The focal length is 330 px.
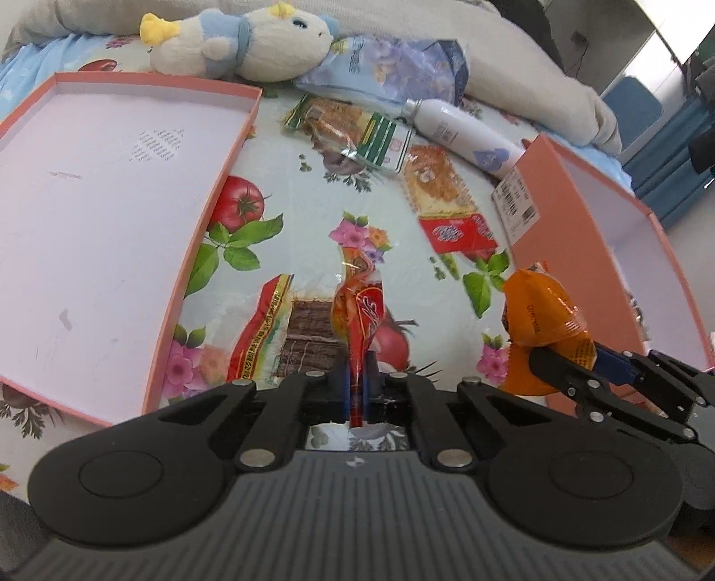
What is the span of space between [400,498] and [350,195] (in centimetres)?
30.1

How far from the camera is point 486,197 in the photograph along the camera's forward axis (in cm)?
41.3

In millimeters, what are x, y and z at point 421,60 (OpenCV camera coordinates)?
(93, -319, 403)

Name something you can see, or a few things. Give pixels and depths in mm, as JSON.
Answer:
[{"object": "red snack packet", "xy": [362, 309], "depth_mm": 152}, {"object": "tablecloth", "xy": [304, 233], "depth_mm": 279}, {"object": "salmon-pink tray", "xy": [197, 233], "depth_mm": 208}]

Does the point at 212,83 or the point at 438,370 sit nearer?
the point at 438,370

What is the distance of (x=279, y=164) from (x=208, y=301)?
0.163 meters

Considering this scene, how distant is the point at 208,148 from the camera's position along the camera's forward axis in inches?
11.36

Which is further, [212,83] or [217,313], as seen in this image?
[212,83]

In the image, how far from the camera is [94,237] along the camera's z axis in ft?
0.668

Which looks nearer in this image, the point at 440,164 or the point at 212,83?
the point at 212,83

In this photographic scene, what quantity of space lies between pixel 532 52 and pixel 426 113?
0.650 metres

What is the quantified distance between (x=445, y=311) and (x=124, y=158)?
1.107 ft

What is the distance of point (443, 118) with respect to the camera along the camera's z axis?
393 mm

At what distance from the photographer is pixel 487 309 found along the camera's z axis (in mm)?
310

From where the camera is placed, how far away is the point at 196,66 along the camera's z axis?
0.931 ft

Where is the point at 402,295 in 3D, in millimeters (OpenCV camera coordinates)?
(38, 12, 281)

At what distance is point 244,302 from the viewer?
9.00 inches

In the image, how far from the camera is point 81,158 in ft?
0.749
